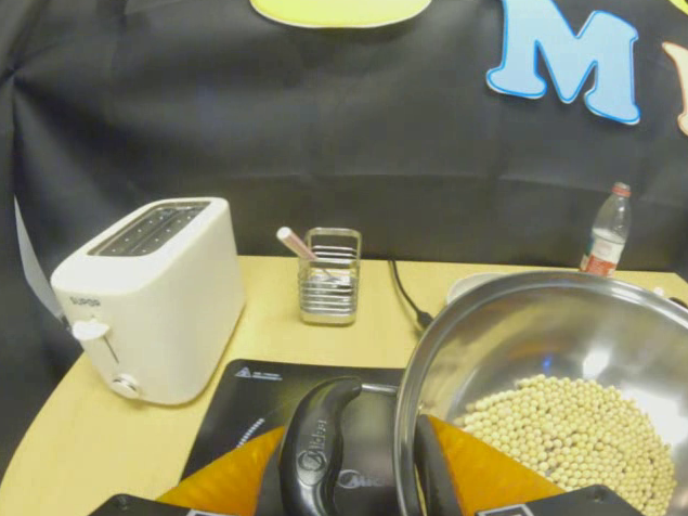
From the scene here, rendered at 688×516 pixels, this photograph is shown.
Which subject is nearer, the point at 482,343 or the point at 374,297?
the point at 482,343

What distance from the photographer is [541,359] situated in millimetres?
231

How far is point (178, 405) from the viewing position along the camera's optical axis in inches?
11.90

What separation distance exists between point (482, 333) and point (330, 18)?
0.55m

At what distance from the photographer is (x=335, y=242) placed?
1.668 ft

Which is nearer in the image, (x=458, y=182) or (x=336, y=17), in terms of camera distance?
(x=336, y=17)

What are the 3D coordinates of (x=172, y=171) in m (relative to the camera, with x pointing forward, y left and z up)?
(0.545, 0.303, 0.176)

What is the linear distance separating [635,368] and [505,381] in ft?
0.43

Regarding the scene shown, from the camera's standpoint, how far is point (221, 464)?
9.8cm

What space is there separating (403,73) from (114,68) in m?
0.51

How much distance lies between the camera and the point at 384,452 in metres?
0.22

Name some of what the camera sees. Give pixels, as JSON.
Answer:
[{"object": "black glass induction cooktop", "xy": [265, 400]}]

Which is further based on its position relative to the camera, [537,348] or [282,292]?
[282,292]

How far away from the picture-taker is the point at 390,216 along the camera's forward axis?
0.61 meters

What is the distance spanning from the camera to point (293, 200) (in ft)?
1.94

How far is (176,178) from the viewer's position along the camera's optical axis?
1.813 feet

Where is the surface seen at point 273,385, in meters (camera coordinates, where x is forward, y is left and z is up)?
(0.279, 0.062, -0.125)

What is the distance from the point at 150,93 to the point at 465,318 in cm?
61.2
